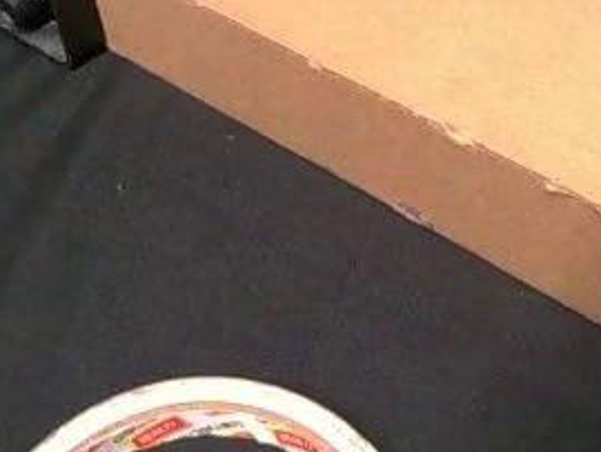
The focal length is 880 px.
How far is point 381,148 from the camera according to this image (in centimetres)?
21.9

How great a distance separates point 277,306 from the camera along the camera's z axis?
21.7cm

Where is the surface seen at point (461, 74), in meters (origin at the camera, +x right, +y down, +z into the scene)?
(0.049, -0.046, 0.265)

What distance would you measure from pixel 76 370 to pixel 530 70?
158mm

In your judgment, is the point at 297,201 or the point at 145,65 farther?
the point at 145,65

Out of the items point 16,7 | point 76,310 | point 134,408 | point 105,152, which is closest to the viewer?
point 134,408

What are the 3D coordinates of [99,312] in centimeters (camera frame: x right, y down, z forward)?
(-4.9, 2.2, 21.8)

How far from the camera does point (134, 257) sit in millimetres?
229

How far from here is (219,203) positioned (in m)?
0.239

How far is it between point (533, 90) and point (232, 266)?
10.6 centimetres

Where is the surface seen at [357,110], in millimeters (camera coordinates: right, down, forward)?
(14, -28, 216)

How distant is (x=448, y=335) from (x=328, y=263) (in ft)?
0.119

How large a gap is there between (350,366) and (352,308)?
16 mm

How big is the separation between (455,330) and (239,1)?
0.141m

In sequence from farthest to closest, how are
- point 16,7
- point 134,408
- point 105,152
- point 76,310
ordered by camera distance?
point 16,7 > point 105,152 > point 76,310 > point 134,408

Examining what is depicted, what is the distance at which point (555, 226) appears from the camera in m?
0.195

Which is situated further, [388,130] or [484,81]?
[484,81]

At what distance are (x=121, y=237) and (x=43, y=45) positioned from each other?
8.1 cm

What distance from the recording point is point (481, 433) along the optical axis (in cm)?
19.2

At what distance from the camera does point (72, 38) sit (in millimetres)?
267

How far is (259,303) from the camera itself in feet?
0.713

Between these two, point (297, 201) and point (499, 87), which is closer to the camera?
point (297, 201)

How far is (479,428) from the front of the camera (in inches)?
7.60
